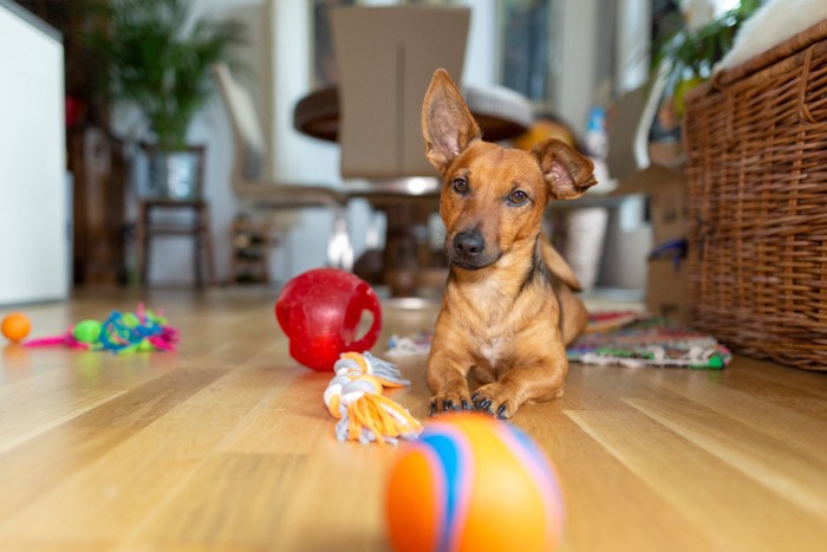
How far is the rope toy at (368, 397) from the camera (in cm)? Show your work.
Edge pixels: (334, 426), (421, 426)
Physical size: about 14.7 cm
Size in the image = 421 - 334 = 87 px
Focal length: about 620 px
Depth = focal length * physical size / size in the image = 620 * 14.7 / 87 = 104.8 cm
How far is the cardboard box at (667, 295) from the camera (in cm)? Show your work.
Edge pixels: (667, 258), (667, 317)
Physical size: about 26.7 cm
Size in the image = 317 - 258 = 59 px
Depth = focal length * physical size / size in the image = 620 * 26.7 / 59 = 280.6 cm
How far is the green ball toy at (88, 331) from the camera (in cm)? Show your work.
Edge pixels: (71, 331), (100, 331)
Physical size: about 9.4 cm
Size in the image = 100 - 71 = 29 px
Depth = focal length * physical size / size in the image = 620 * 9.4 / 29 = 201.0 cm
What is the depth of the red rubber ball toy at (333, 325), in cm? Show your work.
Edge pixels: (275, 318), (382, 318)
Physical size: about 27.3 cm
Size in the image = 382 - 275 = 107 px
Depth = focal length * physical size / size in the image = 620 * 27.3 / 107 = 158.2 cm
